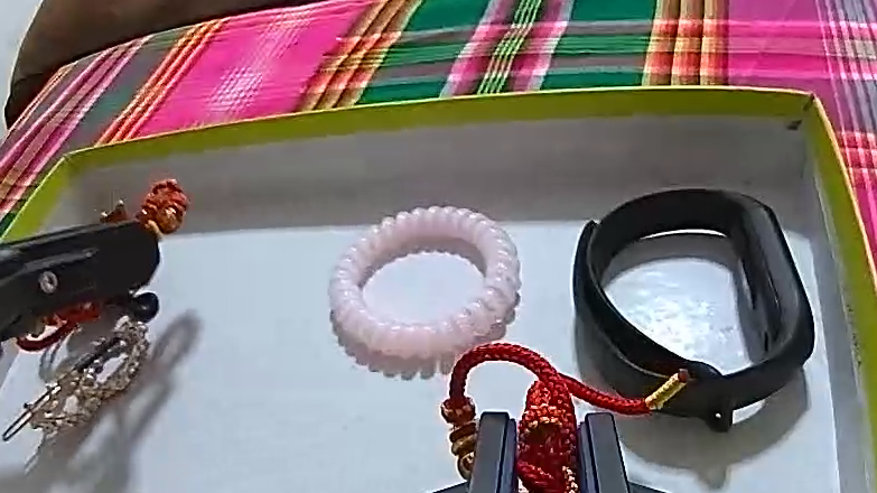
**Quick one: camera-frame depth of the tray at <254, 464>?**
Approximately 16.3 cm.

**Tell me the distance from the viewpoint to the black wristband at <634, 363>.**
About 14.5 cm.

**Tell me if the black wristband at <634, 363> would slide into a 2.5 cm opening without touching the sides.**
nope

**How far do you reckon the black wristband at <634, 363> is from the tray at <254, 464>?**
I'd say 10.0 cm.

